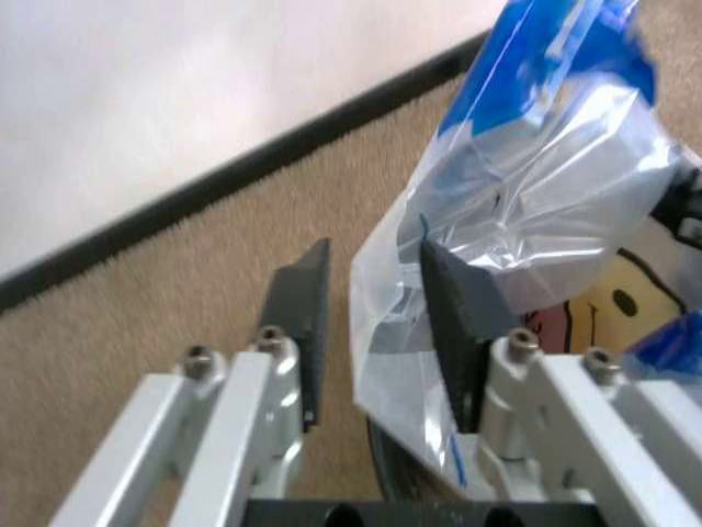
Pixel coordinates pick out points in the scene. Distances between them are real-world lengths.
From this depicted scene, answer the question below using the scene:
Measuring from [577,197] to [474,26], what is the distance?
1.376ft

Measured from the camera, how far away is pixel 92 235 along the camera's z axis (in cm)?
49.2

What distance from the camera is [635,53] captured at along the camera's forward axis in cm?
20.8

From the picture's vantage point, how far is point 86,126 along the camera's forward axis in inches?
14.96

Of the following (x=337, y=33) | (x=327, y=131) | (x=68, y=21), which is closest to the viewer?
(x=68, y=21)

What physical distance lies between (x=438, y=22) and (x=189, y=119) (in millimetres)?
350

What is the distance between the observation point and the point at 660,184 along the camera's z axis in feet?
0.661

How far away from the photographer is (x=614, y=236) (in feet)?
0.697

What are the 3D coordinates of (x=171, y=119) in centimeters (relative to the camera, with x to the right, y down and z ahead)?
(-20.7, -13.1, 42.0)

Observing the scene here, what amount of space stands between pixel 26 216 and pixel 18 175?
5.9cm

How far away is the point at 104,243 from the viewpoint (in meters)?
0.510

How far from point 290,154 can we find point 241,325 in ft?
0.675

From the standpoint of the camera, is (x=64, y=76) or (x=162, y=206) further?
(x=162, y=206)

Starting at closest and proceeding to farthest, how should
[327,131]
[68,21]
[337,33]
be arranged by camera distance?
[68,21]
[337,33]
[327,131]

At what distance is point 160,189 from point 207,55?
17.6 cm

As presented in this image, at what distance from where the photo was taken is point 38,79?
328 mm

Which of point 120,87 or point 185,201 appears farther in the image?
point 185,201

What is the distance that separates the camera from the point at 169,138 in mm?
437

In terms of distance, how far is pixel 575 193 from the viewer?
20.4 centimetres

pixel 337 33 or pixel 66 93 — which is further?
pixel 337 33

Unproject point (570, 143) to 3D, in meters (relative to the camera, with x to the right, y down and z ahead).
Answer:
(0.128, -0.053, 0.202)

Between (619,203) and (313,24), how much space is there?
1.123ft

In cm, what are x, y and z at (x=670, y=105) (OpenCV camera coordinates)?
(51.6, -19.2, 56.1)
